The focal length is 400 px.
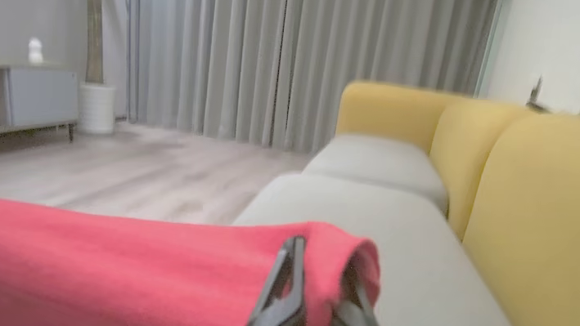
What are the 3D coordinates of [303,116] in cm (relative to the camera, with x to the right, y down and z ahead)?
(11.4, -39.3, 352.7)

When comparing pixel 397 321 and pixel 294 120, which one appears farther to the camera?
pixel 294 120

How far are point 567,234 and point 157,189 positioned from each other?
185.6 cm

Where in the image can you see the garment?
[30,282]

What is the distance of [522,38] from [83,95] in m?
2.849

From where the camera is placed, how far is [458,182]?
1443 millimetres

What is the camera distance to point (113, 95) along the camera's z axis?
10.216 feet

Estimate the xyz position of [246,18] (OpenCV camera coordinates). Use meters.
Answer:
(-0.352, -1.180, 3.502)

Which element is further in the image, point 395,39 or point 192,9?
point 192,9

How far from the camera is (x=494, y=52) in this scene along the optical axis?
2830mm

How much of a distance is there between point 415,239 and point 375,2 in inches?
110.58

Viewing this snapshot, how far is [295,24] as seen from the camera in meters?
3.422

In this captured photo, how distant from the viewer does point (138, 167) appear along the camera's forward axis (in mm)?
2412

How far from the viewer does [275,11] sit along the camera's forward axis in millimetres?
3443

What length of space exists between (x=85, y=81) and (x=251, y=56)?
129.9 cm

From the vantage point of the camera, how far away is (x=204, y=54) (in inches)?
142.88

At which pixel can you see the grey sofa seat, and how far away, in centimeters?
(438,282), 67.2 centimeters

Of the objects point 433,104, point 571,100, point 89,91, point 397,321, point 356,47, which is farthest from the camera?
point 356,47

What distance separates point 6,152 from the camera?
7.781ft
